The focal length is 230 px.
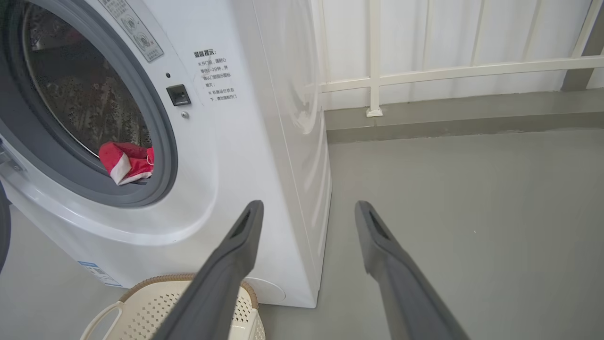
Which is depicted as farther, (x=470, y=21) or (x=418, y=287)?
(x=470, y=21)

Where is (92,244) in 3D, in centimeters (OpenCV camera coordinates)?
(-45.5, 11.7, 48.9)

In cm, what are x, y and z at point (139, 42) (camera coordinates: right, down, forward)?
(-16.8, -15.3, 23.2)

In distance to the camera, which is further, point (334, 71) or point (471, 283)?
point (334, 71)

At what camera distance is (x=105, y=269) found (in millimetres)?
563

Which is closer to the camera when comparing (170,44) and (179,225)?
(170,44)

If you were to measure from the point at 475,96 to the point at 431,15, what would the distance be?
500mm

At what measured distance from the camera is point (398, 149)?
100.7 cm

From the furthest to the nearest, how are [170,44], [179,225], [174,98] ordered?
[179,225], [174,98], [170,44]

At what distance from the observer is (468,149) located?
909mm

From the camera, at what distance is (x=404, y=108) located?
118.0cm

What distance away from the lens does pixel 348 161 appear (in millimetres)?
1005

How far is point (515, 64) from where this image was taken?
3.038 ft

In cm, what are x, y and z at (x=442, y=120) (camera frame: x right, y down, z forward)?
(61.5, -30.6, 99.6)

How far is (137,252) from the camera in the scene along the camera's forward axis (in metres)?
0.47

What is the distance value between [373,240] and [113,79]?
2.750 ft

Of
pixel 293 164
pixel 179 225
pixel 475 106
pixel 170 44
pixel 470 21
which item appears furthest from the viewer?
pixel 475 106

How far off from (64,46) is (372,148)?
103.4 cm

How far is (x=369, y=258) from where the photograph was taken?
0.09 metres

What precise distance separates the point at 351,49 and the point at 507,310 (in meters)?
1.09

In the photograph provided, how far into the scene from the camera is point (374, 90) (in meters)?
1.10

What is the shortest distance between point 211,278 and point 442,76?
4.155 ft

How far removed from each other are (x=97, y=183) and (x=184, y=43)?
37.6 centimetres
